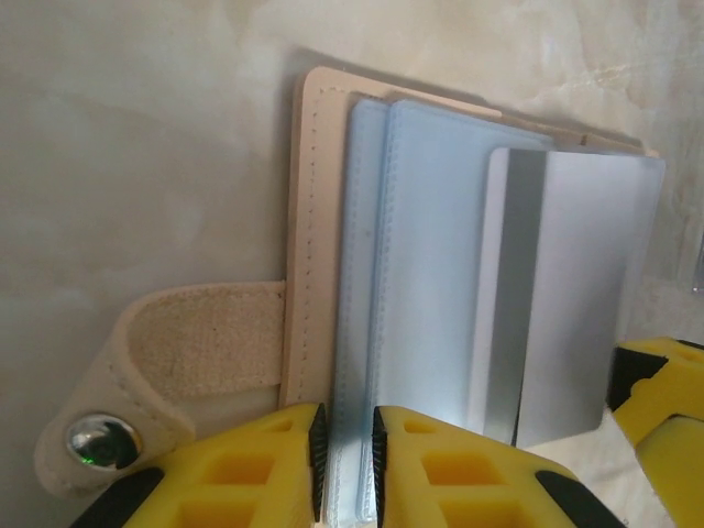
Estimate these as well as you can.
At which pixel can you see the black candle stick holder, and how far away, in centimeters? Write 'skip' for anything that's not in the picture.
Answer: skip
Does this frame include the card holder?
Answer: yes
